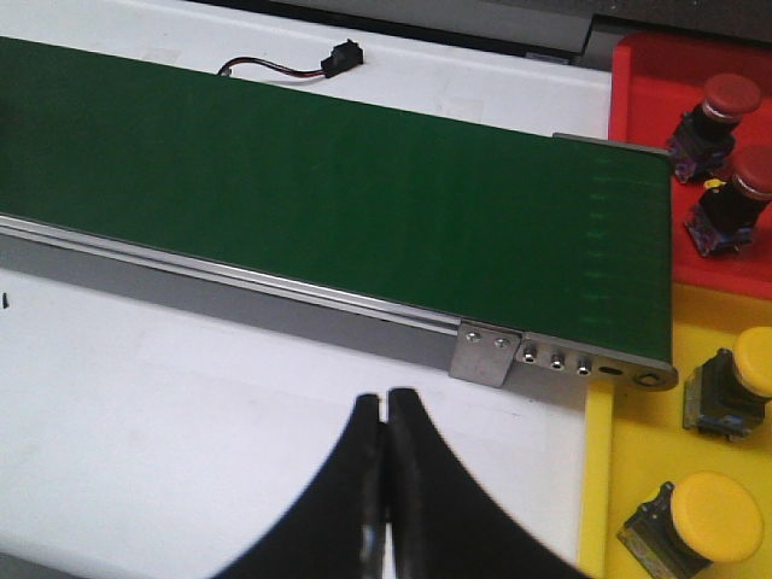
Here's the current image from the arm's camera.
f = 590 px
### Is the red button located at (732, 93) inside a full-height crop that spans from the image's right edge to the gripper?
yes

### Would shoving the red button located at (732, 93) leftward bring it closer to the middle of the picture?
yes

